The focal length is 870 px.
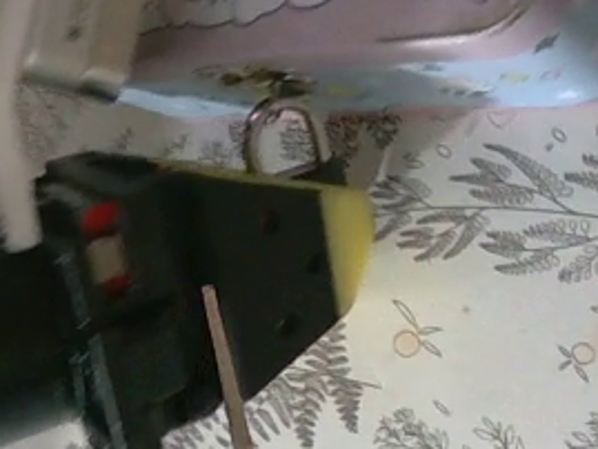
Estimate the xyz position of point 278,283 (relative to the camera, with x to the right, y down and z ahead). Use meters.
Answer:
(-0.005, 0.015, 0.218)

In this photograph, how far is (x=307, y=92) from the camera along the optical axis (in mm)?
229

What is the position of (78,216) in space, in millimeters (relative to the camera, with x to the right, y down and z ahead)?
(-46, -2, 181)

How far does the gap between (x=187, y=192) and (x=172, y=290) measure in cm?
2.6

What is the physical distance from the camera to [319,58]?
0.620ft

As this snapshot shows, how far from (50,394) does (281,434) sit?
0.108 meters

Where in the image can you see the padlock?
(281,132)

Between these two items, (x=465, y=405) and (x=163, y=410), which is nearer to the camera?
(x=163, y=410)

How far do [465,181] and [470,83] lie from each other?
0.170 feet

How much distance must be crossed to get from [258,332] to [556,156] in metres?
0.095

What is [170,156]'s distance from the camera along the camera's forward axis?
328 millimetres

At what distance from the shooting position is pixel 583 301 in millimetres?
230

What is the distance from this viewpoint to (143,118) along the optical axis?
339 millimetres

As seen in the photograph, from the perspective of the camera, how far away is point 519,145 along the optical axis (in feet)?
0.808

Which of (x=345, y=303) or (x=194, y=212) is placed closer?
(x=194, y=212)

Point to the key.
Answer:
(236, 410)

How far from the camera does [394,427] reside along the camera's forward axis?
25.8 centimetres

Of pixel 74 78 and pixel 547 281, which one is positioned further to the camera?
pixel 547 281

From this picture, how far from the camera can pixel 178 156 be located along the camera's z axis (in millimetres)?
325
